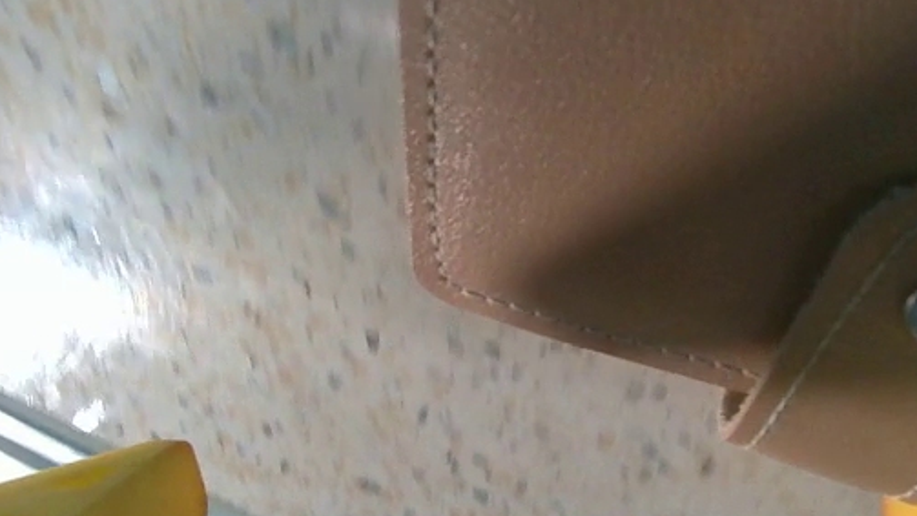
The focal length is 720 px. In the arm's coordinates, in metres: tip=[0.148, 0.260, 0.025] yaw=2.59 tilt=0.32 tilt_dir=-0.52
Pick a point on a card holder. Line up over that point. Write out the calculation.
Card holder: pixel (766, 4)
Going straight down, the gripper lands at: (577, 392)
Offset right in the picture ≈ 0.020 m
Offset up in the picture ≈ 0.061 m
Picture right, in the arm's axes = (cos(yaw), sin(yaw)) = (cos(2.59), sin(2.59)) = (-0.852, 0.524)
Picture up, in the arm's axes = (-sin(yaw), cos(yaw)) = (-0.524, -0.852)
Move = offset right × picture right + offset up × picture up = 0.020 × (-0.852, 0.524) + 0.061 × (-0.524, -0.852) = (-0.049, -0.041) m
Target = tip + move = (0.148, 0.260) + (-0.049, -0.041) = (0.099, 0.219) m
Length of the move = √((-0.049)² + (-0.041)²) = 0.064 m
Lined up before the move (within 0.02 m)? 0.064 ≥ 0.02, so no
